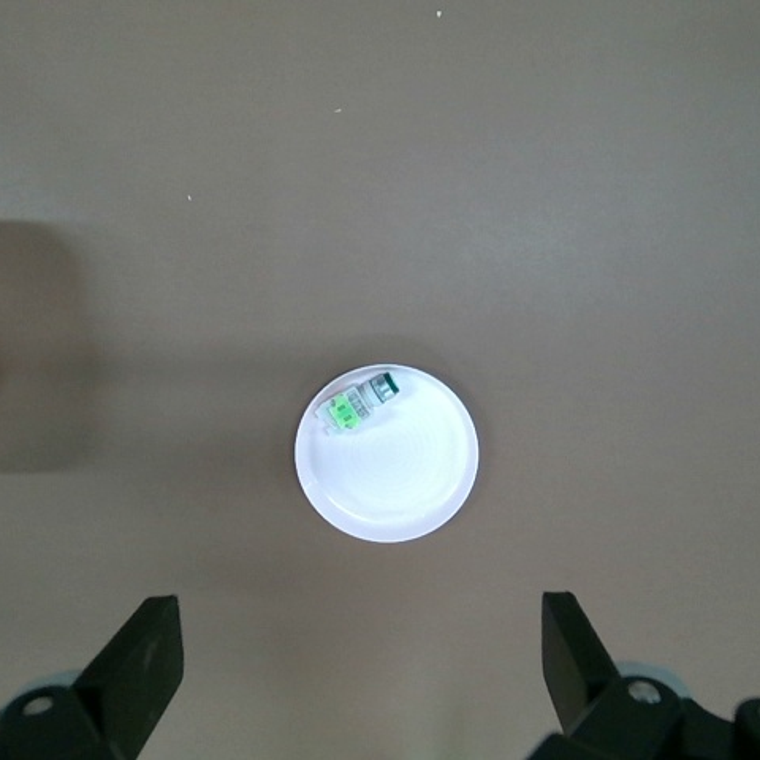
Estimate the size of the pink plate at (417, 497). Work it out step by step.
Real span ≈ 18.6 cm
Edge pixels: (295, 453), (478, 453)
Apparent span = 478 - 295 = 183 px
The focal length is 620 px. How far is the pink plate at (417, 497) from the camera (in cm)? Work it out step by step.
Distance from the camera = focal length * real span / apparent span = 620 * 18.6 / 183 = 63.0 cm
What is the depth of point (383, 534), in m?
0.63
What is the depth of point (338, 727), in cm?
68.3
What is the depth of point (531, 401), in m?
0.62
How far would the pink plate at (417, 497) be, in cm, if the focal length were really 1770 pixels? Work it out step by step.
Distance from the camera = focal length * real span / apparent span = 1770 * 18.6 / 183 = 179.9 cm
